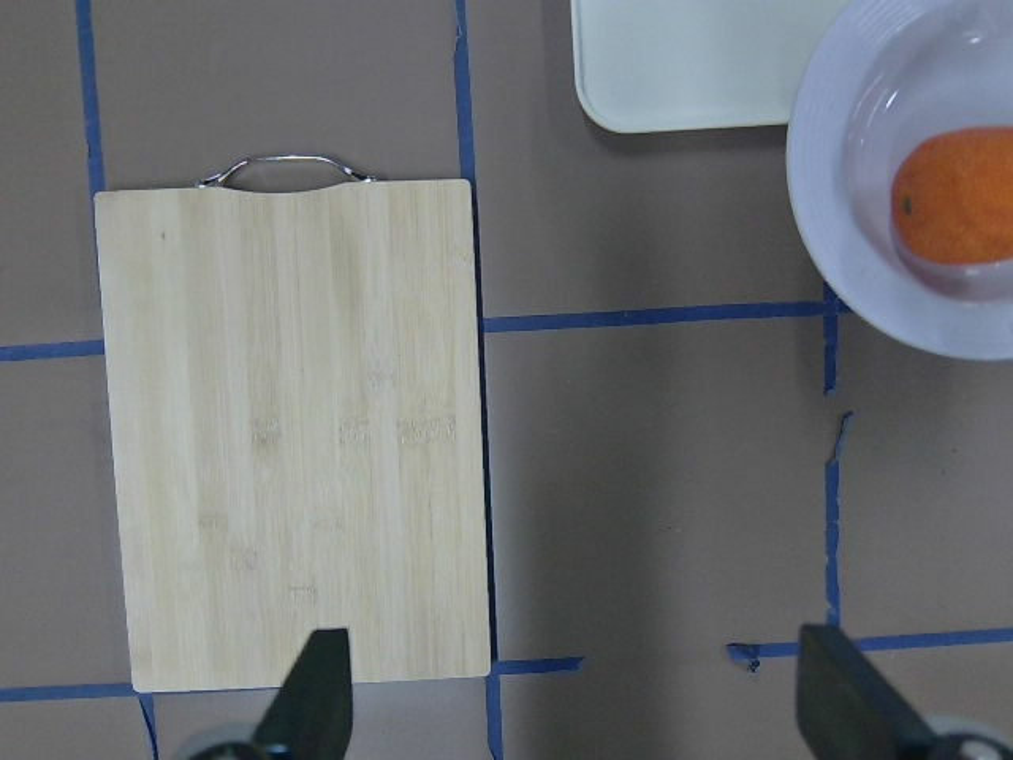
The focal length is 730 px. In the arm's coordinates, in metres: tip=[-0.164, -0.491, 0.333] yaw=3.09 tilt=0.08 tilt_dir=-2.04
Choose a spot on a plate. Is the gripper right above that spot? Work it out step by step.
Plate: at (906, 72)
Spot straight below the gripper: (516, 448)
Offset right in the picture ~ 0.212 m
Offset up in the picture ~ 0.214 m
Picture right, in the arm's axes = (cos(yaw), sin(yaw)) = (cos(3.09), sin(3.09)) = (-0.999, 0.052)
Picture up, in the arm's axes = (-sin(yaw), cos(yaw)) = (-0.052, -0.999)
Move = offset right * picture right + offset up * picture up = 0.212 * (-0.999, 0.052) + 0.214 * (-0.052, -0.999) = (-0.223, -0.203) m
Goal = tip + move = (-0.164, -0.491) + (-0.223, -0.203) = (-0.387, -0.694) m
Distance to move = sqrt((-0.223)**2 + (-0.203)**2) = 0.302 m
Lined up (within 0.02 m)? 0.302 >= 0.02, so no
